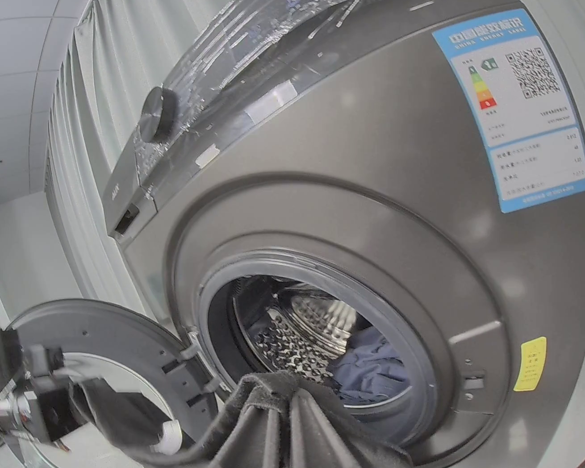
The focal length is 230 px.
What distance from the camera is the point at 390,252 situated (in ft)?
0.517

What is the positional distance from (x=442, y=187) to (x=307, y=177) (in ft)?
0.291

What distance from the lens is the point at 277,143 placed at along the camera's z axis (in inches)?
6.52

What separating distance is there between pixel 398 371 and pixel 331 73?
1.396 feet

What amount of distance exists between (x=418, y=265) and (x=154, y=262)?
341 millimetres

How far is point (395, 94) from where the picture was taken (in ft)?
0.397

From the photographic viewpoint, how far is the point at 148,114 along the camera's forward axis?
20.7cm

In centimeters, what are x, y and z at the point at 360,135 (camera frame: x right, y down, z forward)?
(4.2, -6.2, 13.9)

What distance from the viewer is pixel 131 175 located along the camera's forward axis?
26.8 centimetres

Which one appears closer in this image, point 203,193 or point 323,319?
point 203,193

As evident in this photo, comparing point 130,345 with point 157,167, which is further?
point 130,345

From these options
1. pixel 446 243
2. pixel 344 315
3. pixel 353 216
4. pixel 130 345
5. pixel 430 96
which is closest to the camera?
pixel 430 96

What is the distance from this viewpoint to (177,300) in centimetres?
33.5

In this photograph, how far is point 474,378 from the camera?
0.140 meters

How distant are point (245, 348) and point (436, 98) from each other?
42.0 centimetres

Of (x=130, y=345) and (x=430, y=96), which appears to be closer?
(x=430, y=96)

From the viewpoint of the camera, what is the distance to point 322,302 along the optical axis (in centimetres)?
57.0

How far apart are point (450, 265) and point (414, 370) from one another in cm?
9.8

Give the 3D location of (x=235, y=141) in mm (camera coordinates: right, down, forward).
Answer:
(-45, -75, 180)

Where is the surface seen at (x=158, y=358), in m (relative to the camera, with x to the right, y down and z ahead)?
(-0.211, 0.192, 0.297)

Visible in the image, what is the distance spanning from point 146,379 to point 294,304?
41.5 cm

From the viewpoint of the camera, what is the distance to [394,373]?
0.339 metres

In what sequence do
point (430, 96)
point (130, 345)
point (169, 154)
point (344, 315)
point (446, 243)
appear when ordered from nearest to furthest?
point (430, 96)
point (446, 243)
point (169, 154)
point (130, 345)
point (344, 315)
